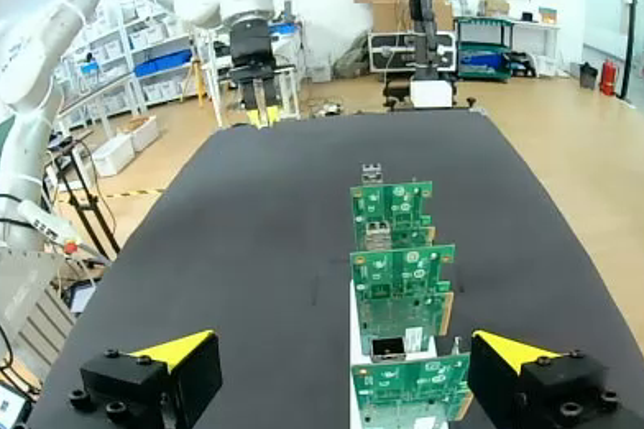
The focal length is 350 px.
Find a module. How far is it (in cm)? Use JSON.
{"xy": [403, 296], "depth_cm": 23.8}
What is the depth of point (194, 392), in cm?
8.0
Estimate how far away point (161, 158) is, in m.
2.748
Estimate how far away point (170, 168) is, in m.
2.547
